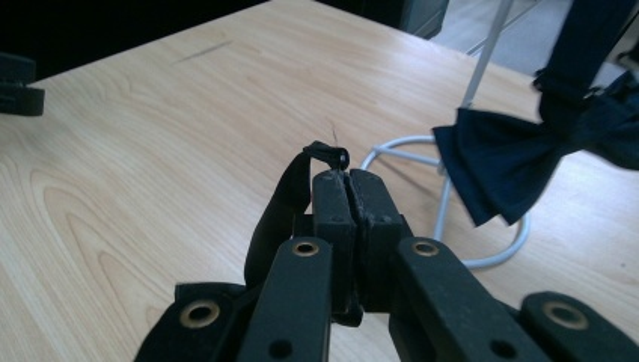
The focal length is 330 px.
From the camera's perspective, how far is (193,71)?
1.278ft

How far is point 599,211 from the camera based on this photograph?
263 mm

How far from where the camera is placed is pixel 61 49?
0.676m

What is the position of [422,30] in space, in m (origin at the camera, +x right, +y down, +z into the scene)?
(0.566, -0.816, 1.779)

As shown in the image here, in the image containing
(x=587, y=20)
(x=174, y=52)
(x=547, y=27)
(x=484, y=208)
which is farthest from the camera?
(x=547, y=27)

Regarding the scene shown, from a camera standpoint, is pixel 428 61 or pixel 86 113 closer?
pixel 86 113

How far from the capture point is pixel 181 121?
32.3 cm

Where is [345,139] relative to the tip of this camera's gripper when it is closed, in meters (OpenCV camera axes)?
(0.017, -0.046, 0.200)

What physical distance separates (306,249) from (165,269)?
180 millimetres

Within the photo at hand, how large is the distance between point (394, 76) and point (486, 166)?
0.285 m

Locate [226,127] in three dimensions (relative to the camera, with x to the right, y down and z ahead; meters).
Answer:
(-0.090, -0.052, 0.319)

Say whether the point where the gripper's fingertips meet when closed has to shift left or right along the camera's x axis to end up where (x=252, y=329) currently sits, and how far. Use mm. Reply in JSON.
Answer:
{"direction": "left", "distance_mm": 19}

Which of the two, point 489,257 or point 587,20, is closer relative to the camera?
point 587,20

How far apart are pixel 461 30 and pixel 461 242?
229.3 cm

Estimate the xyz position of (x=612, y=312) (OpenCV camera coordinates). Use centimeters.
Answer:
(18.6, 8.4, 20.6)

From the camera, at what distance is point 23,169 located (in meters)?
0.273

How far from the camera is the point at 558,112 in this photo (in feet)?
0.431

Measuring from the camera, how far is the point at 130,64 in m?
0.398

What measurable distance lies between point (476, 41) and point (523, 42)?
0.946ft

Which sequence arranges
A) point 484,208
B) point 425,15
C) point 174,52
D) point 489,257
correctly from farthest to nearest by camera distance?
point 425,15
point 174,52
point 489,257
point 484,208

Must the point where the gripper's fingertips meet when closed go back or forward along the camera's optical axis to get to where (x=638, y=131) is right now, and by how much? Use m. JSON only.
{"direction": "forward", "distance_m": 0.026}

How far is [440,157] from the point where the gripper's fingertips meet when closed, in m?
0.063

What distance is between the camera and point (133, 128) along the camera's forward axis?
1.029 ft

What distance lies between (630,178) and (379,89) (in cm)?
24.8

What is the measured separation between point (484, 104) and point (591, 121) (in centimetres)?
24.8

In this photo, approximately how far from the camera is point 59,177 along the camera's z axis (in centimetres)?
26.8
